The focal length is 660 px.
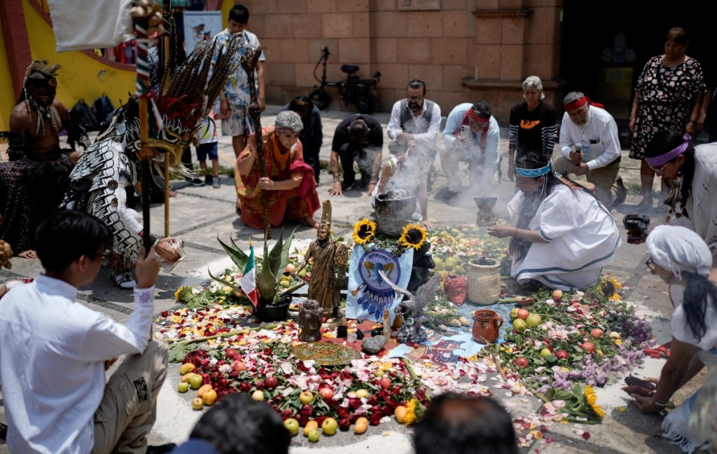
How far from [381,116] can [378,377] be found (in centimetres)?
1006

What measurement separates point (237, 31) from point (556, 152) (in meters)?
4.86

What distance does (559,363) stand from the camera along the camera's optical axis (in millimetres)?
4105

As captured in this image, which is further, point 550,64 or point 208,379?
point 550,64

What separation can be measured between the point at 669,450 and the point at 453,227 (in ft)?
12.4

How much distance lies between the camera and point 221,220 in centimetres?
731

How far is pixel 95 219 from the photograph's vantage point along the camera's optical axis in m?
2.83

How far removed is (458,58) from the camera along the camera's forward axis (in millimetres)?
12578

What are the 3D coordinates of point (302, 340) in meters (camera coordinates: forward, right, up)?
(4.51, -0.38, -0.77)

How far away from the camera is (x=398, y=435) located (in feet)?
11.6

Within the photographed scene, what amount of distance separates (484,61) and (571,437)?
351 inches

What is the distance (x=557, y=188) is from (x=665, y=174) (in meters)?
0.81

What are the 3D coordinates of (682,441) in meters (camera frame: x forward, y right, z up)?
(3.28, 1.60, -1.06)

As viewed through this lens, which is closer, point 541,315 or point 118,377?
point 118,377

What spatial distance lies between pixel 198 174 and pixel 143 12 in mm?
6216

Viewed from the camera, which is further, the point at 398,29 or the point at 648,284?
the point at 398,29

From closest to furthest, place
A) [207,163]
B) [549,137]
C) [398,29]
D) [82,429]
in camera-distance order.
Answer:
[82,429]
[549,137]
[207,163]
[398,29]

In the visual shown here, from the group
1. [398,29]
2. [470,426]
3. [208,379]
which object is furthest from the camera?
[398,29]

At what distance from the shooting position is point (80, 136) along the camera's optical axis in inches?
273

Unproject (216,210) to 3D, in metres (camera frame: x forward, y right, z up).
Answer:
(7.69, -1.65, 0.19)

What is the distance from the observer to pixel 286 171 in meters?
6.84

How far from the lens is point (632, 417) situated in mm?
3594

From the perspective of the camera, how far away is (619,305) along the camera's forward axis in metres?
4.84
